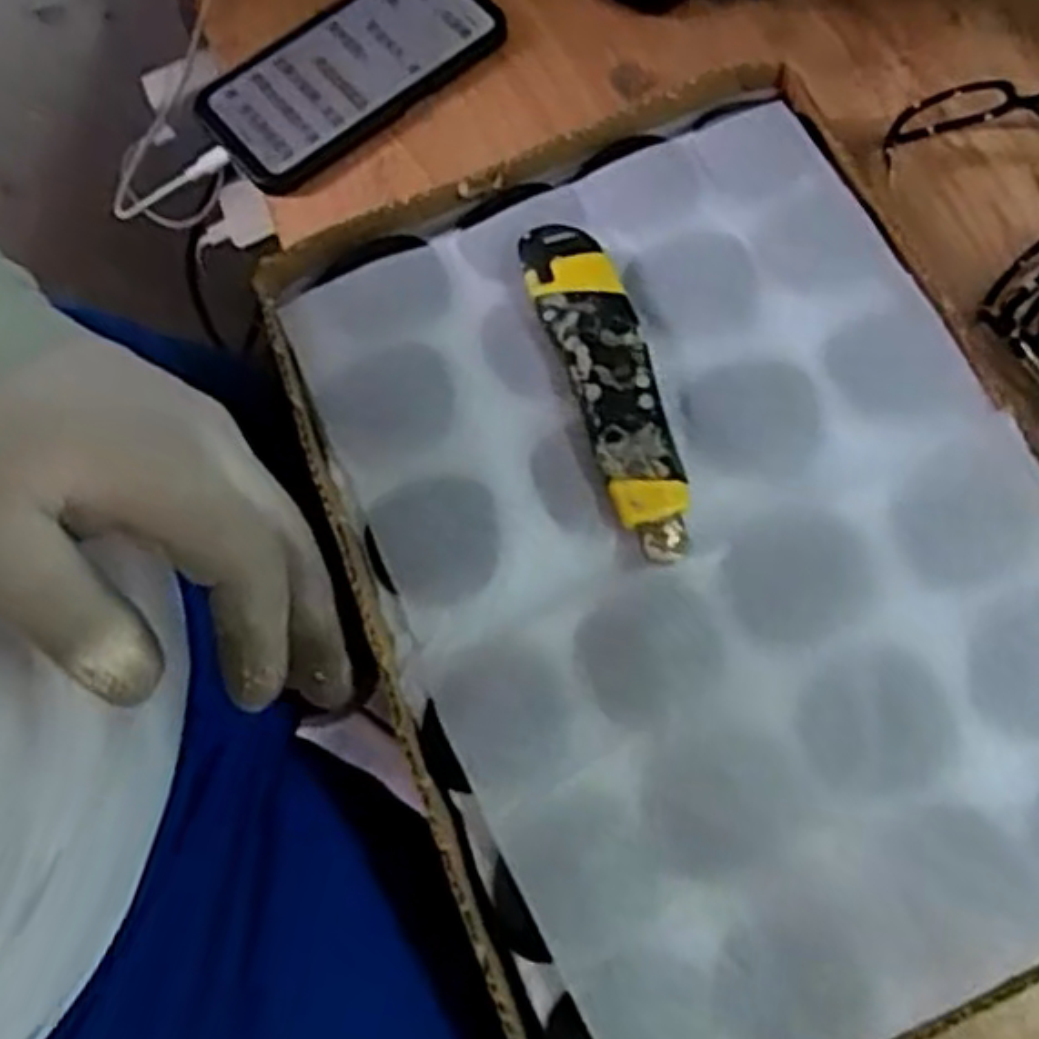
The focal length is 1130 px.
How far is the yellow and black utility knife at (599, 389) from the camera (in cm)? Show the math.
Edge pixels: (546, 226), (678, 558)
Actual span parallel to the image plane: about 15.4 cm
Span in pixels = sqrt((678 - 546)^2 + (558 - 226)^2) = 357 px
Depth = focal length * actual span / span in pixels = 1130 * 15.4 / 357 = 48.7 cm
